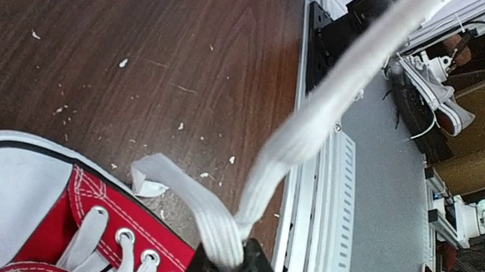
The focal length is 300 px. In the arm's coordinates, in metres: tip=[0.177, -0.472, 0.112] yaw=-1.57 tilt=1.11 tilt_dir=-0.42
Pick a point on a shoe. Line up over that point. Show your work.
Shoe: at (49, 229)
Where the gripper would land: (159, 249)
Gap right in the picture ≈ -0.053 m
Gap up in the picture ≈ 0.002 m
Picture right, in the arm's axes = (cos(yaw), sin(yaw)) = (cos(-1.57), sin(-1.57)) = (0.001, -1.000)
Picture up, in the arm's axes = (-sin(yaw), cos(yaw)) = (1.000, 0.001)
Move = gap right * picture right + gap up * picture up = -0.053 * (0.001, -1.000) + 0.002 * (1.000, 0.001) = (0.002, 0.053) m
Goal = tip + move = (0.177, -0.472) + (0.002, 0.053) = (0.179, -0.419) m
Length of the move = sqrt(0.002^2 + 0.053^2) = 0.053 m
Lined up to begin with (within 0.02 m)? 0.053 >= 0.02, so no
